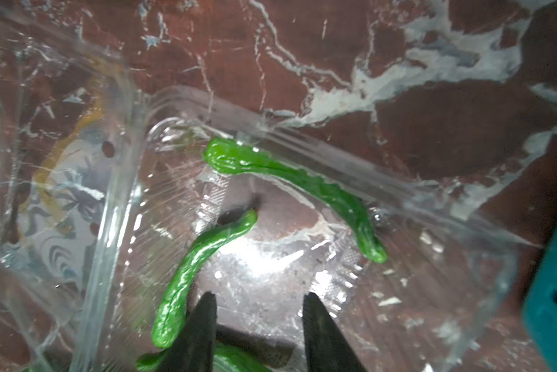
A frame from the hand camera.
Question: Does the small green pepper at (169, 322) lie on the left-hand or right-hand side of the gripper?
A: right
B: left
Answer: B

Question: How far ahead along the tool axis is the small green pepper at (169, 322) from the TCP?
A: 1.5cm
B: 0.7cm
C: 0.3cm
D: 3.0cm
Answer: D

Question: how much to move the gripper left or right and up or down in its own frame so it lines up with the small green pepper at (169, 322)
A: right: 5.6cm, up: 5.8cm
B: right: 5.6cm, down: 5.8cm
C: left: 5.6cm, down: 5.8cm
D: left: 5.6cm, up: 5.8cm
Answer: C

